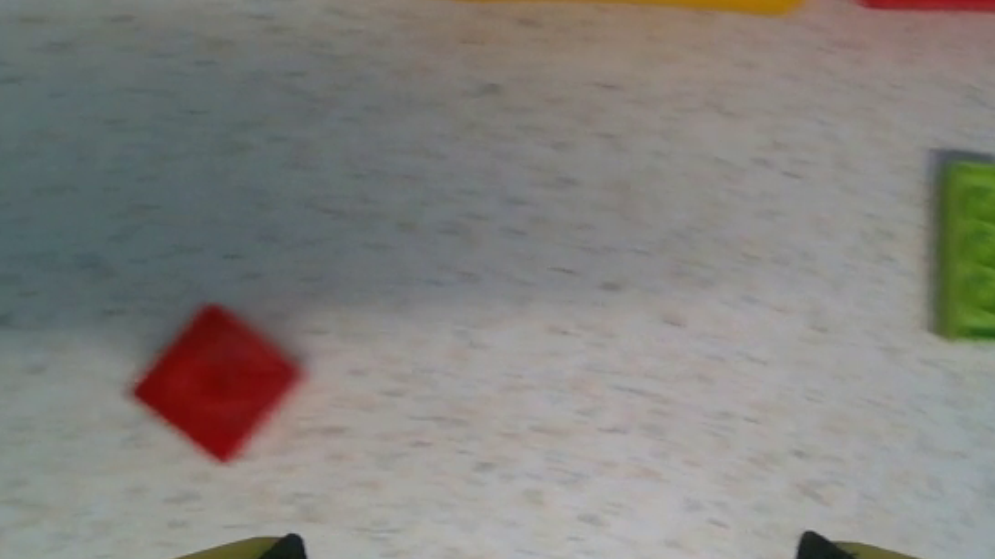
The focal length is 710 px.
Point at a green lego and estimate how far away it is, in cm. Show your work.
Pixel: (986, 206)
Edges: (986, 337), (990, 164)
Size in pixels = sqrt((990 - 986)**2 + (337 - 164)**2) = 173 px
True size ~ 6.2 cm
Distance from the camera = focal length * true size / size in pixels = 710 * 6.2 / 173 = 25.4 cm
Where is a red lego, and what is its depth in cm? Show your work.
Pixel: (221, 379)
Edges: (179, 428), (257, 335)
Size in pixels = sqrt((257 - 179)**2 + (428 - 335)**2) = 121 px
True size ~ 3.2 cm
Distance from the camera = focal length * true size / size in pixels = 710 * 3.2 / 121 = 18.8 cm
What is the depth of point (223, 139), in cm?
20.9
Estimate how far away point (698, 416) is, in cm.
23.8
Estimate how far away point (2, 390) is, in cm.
19.4
